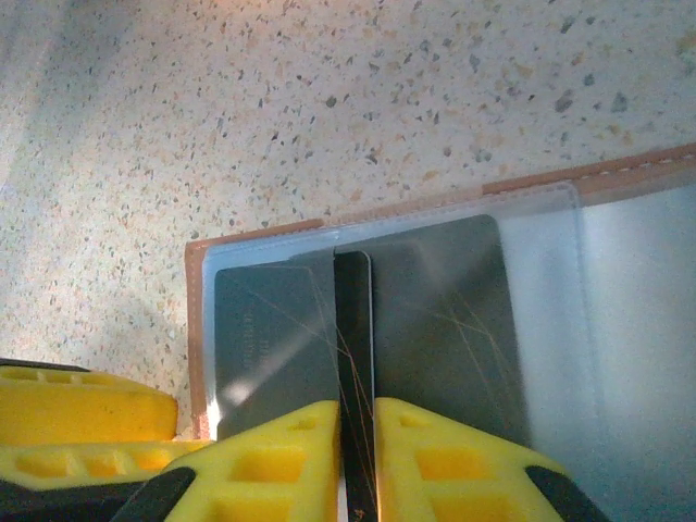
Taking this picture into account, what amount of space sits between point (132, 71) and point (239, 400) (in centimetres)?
16.7

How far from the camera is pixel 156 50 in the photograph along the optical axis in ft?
0.610

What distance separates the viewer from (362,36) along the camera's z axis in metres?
0.118

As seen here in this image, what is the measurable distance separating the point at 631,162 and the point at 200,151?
13.6 centimetres

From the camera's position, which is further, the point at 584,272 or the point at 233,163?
the point at 233,163

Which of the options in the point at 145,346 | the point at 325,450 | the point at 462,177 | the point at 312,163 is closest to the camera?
the point at 325,450

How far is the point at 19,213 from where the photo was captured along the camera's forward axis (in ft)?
0.890

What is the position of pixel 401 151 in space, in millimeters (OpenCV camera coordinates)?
(13, -29, 107)

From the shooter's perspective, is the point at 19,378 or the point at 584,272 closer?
the point at 584,272

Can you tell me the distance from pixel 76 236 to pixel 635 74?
0.781 ft

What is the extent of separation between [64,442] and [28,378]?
0.023 meters

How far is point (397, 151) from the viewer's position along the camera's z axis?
0.108 m

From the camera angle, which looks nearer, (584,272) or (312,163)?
(584,272)

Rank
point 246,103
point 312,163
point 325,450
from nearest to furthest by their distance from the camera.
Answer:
point 325,450
point 312,163
point 246,103

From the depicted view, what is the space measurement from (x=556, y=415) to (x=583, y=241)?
33 millimetres

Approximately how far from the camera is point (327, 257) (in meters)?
0.102

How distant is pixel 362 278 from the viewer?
0.097m

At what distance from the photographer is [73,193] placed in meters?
0.224

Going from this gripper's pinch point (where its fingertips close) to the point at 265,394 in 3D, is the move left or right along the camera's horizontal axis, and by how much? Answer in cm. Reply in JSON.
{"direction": "left", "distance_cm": 2.3}

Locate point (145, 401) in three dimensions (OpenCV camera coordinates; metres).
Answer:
(-0.071, 0.047, 0.146)

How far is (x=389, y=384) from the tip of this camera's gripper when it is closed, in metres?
0.011

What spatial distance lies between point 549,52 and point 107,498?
5.03 inches

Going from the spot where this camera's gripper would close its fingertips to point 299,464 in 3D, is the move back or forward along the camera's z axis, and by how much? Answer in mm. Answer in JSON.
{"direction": "back", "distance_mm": 25}

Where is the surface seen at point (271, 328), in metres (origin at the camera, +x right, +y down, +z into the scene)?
(-0.020, 0.016, 0.110)

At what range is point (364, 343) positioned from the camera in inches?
3.77

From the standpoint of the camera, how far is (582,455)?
76 millimetres

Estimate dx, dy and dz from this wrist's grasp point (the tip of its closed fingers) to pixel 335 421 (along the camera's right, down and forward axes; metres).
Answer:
(-0.004, -0.005, -0.013)
